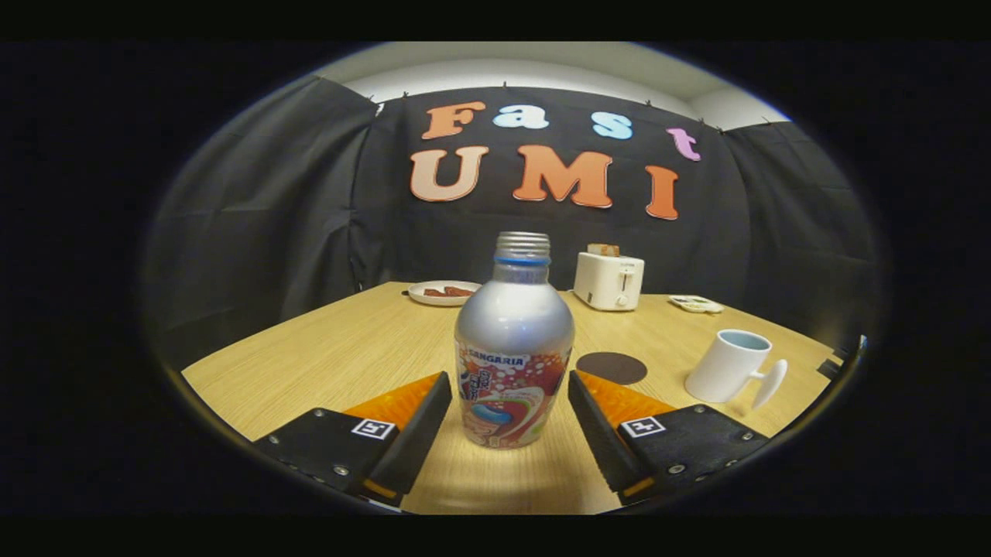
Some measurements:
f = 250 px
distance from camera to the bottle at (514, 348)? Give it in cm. The bottle at (514, 348) sits about 11.5 cm away.
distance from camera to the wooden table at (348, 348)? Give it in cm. The wooden table at (348, 348) sits about 28.7 cm away.
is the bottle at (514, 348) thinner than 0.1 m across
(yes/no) Yes
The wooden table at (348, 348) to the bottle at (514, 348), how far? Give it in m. 0.277 m
